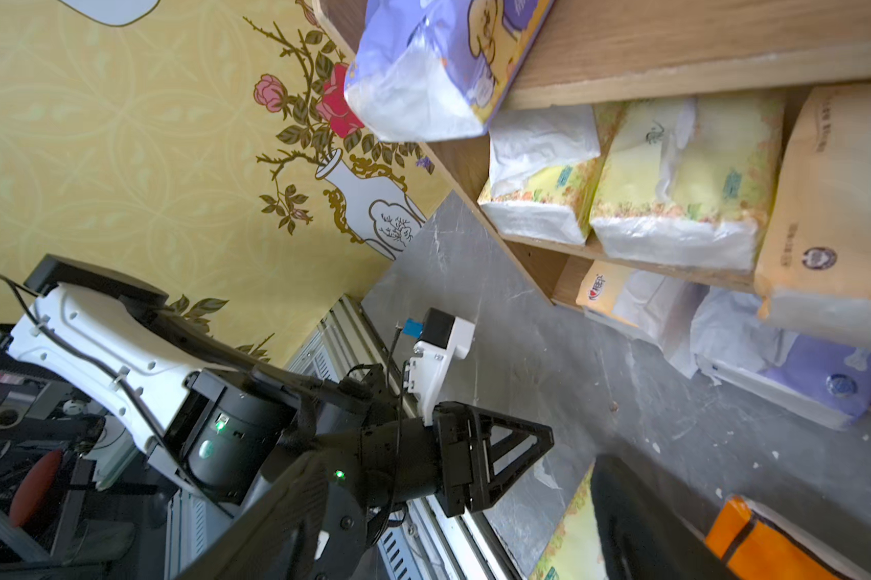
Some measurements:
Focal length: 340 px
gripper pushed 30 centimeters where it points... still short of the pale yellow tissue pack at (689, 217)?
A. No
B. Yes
A.
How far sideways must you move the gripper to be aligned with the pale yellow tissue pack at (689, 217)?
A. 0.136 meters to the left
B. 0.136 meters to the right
B.
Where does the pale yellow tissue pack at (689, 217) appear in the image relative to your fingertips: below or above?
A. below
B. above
B.
